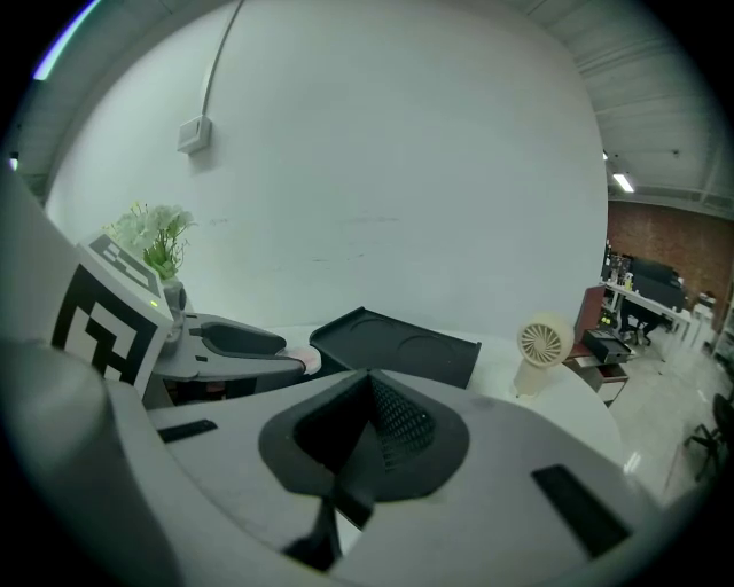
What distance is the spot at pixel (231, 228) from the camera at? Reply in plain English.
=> The spot at pixel (231, 228) is at a depth of 37.5 centimetres.
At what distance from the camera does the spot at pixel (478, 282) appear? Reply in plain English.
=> The camera is separated from the spot at pixel (478, 282) by 49.7 centimetres.
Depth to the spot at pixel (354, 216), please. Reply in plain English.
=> The camera depth at the spot at pixel (354, 216) is 40.5 centimetres.
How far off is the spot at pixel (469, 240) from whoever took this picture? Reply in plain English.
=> Looking through the camera, the spot at pixel (469, 240) is about 45.3 centimetres away.
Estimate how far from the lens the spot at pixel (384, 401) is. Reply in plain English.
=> The camera's distance to the spot at pixel (384, 401) comes out to 8.6 centimetres.
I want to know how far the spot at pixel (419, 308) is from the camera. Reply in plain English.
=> The spot at pixel (419, 308) has a depth from the camera of 49.7 centimetres.
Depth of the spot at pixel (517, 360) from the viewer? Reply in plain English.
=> The distance between the lens and the spot at pixel (517, 360) is 28.4 centimetres.
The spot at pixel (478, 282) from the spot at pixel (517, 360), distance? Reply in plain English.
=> The Euclidean distance from the spot at pixel (478, 282) to the spot at pixel (517, 360) measures 27.5 centimetres.
